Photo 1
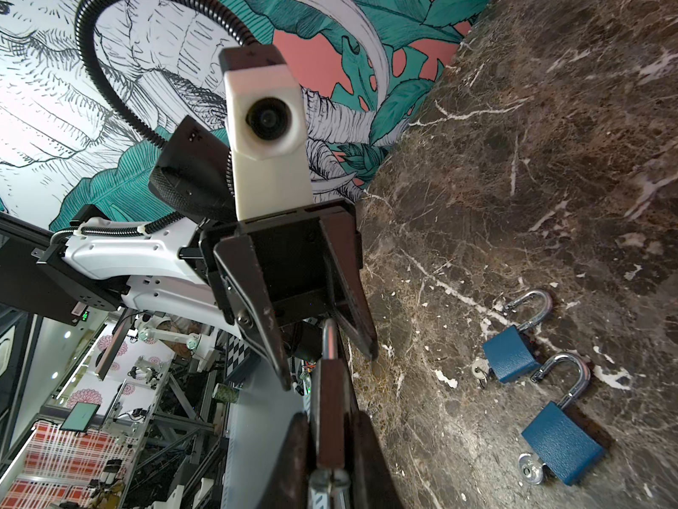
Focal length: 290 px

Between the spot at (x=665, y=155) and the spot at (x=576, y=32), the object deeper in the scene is the spot at (x=576, y=32).
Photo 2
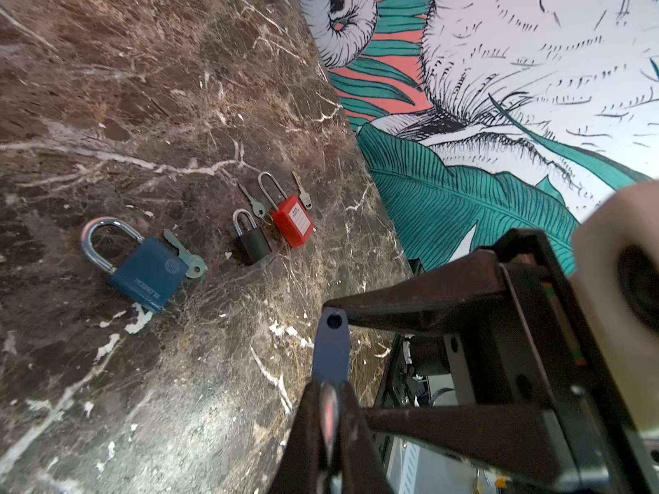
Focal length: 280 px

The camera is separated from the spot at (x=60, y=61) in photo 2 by 182 mm.
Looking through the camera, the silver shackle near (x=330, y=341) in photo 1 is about 102 mm away.
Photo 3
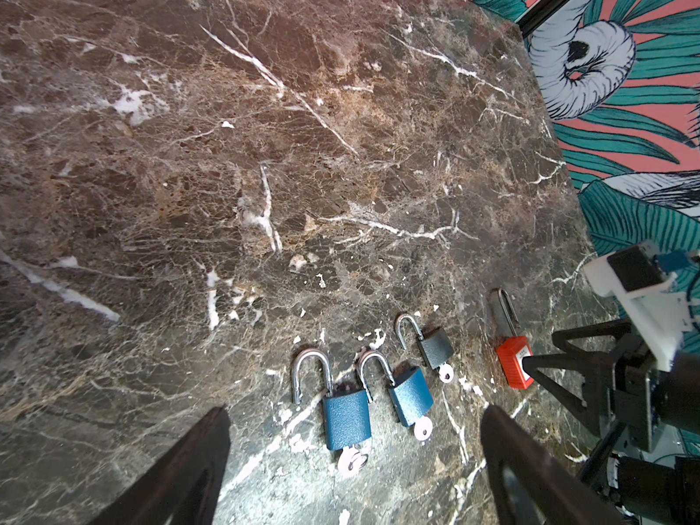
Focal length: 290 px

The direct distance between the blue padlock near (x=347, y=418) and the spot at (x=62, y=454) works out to 168 mm.
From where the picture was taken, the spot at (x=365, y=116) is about 326 mm away.
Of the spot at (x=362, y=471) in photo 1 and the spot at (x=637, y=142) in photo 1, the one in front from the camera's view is the spot at (x=362, y=471) in photo 1.
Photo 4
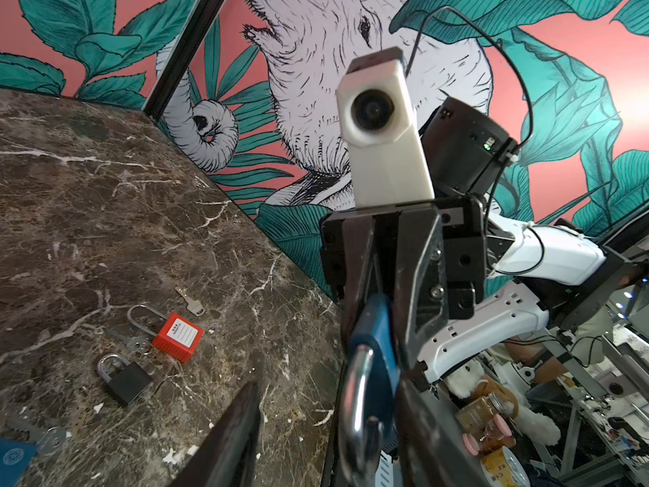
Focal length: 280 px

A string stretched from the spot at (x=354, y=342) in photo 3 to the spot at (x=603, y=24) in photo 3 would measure 765 mm.
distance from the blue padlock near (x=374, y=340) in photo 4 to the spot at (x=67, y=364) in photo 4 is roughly 321 mm
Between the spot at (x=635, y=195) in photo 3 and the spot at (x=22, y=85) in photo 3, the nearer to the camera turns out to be the spot at (x=22, y=85) in photo 3.
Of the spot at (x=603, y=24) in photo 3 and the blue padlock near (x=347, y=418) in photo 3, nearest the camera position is the blue padlock near (x=347, y=418) in photo 3.
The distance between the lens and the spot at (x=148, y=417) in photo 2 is 170 mm.
